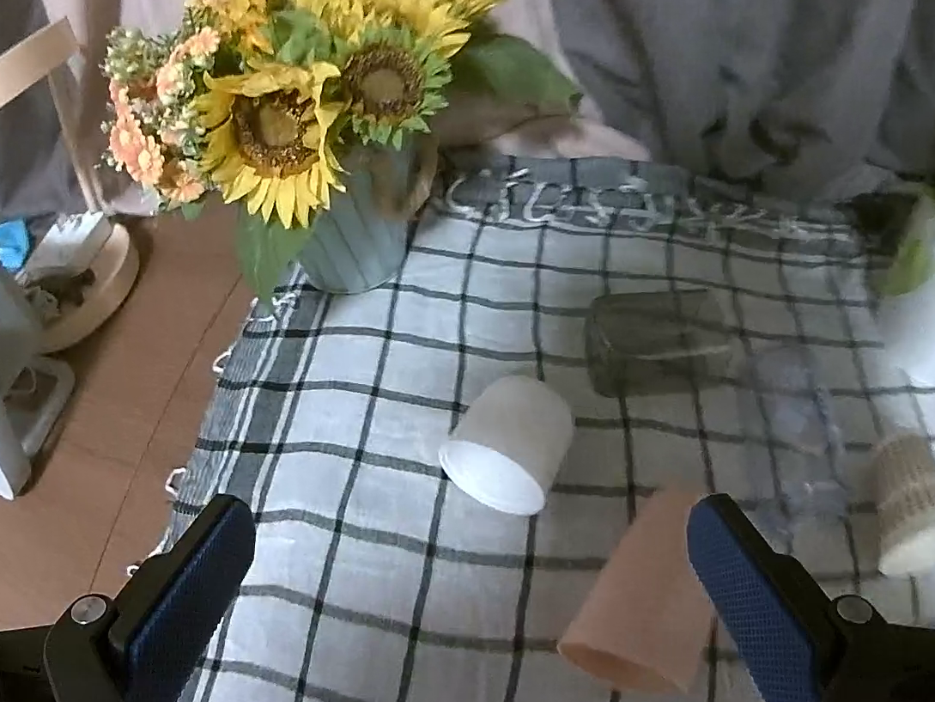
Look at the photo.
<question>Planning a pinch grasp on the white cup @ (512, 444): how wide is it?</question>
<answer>64mm</answer>
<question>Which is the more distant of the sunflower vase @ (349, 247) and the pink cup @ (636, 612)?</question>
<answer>the sunflower vase</answer>
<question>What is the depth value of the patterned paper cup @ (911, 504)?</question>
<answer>247mm</answer>
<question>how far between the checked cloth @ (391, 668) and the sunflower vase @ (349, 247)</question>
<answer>300mm</answer>
